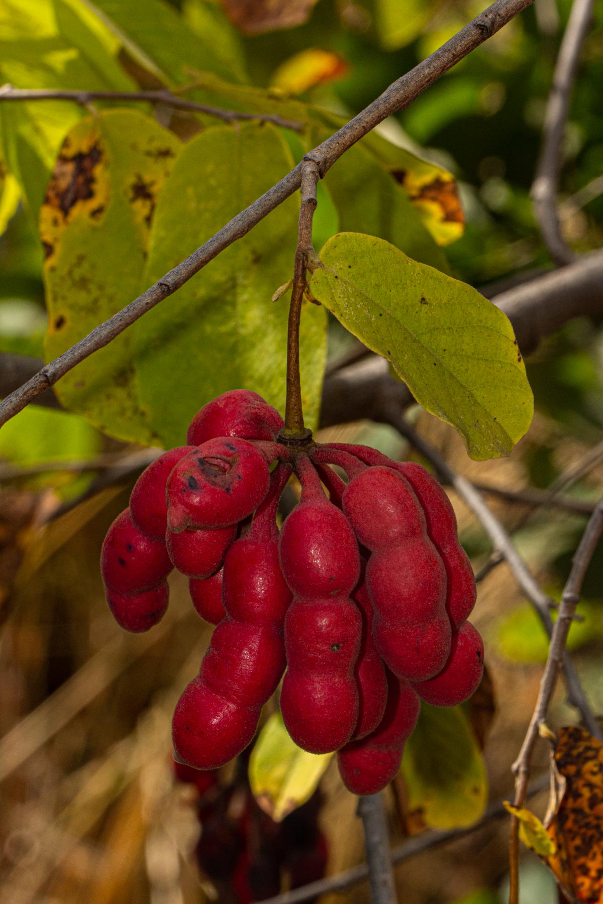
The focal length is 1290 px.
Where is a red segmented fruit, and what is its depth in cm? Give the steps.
Location: (368, 670)
Opposite edges: (363, 581), (370, 731)
Apparent size = √((370 − 363)² + (731 − 581)²) = 150 px
True size ≈ 2.1 cm
Depth = focal length × true size / apparent size = 1290 × 2.1 / 150 = 18.1 cm
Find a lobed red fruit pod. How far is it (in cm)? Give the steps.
Location: (238, 646)
Opposite edges: (205, 766), (287, 467)
Apparent size = √((287 − 205)² + (766 − 467)²) = 310 px
True size ≈ 4.2 cm
Depth = focal length × true size / apparent size = 1290 × 4.2 / 310 = 17.5 cm
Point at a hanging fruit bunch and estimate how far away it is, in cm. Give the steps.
Location: (299, 587)
Opposite edges: (164, 455), (454, 704)
Apparent size = √((454 − 164)² + (704 − 455)²) = 382 px
True size ≈ 5.2 cm
Depth = focal length × true size / apparent size = 1290 × 5.2 / 382 = 17.6 cm
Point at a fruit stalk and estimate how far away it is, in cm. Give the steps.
Location: (298, 298)
Opposite edges: (290, 434), (309, 160)
Apparent size = √((309 − 290)² + (434 − 160)²) = 275 px
True size ≈ 3.7 cm
Depth = focal length × true size / apparent size = 1290 × 3.7 / 275 = 17.4 cm
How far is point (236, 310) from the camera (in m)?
0.241
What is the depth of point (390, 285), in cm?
17.5
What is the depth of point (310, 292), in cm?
17.7
